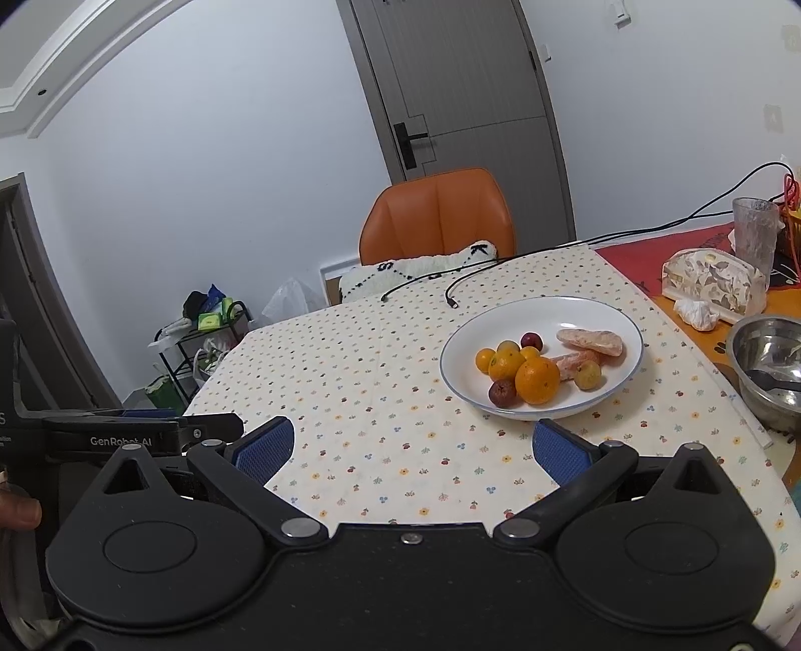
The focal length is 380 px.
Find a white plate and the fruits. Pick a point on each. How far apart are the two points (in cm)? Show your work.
White plate: pixel (501, 320), depth ≈ 43.5 cm
Fruits: pixel (536, 378), depth ≈ 31.1 cm
Offset in the image plane ≈ 5.4 cm
Depth offset = 43.5 - 31.1 = 12.4 cm
Distance = sqrt(offset in the image plane^2 + depth offset^2) = sqrt(5.4^2 + 12.4^2) = 13.5 cm
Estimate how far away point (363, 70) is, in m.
1.461
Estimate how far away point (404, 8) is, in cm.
130.3
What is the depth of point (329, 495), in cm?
30.4
